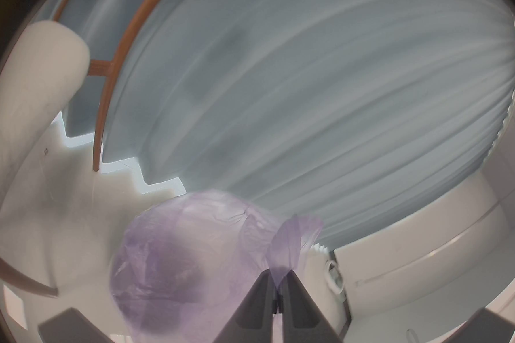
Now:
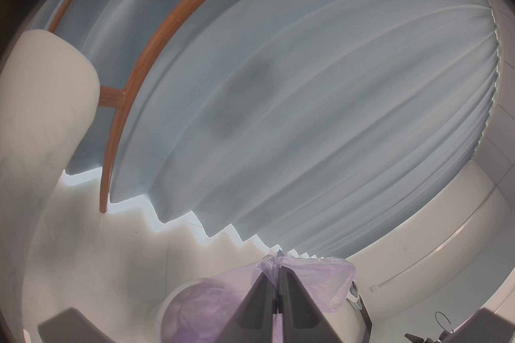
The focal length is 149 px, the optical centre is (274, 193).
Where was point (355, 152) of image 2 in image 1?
[343, 132]
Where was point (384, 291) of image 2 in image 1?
[370, 287]
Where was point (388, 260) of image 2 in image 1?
[377, 257]
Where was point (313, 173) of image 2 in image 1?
[297, 150]
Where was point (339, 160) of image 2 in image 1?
[325, 139]
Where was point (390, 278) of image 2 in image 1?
[377, 275]
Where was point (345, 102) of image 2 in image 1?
[329, 75]
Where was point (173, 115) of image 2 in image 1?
[157, 83]
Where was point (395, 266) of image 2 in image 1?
[384, 263]
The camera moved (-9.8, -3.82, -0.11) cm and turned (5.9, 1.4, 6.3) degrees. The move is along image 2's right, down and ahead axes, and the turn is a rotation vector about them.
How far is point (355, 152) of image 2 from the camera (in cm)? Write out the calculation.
Match in image 1: (343, 132)
Lens distortion: too large to triangulate
Estimated depth ~ 54.8 cm
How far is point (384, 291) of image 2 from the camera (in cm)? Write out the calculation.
Match in image 1: (370, 287)
Lens distortion: too large to triangulate
Estimated depth ~ 159.5 cm
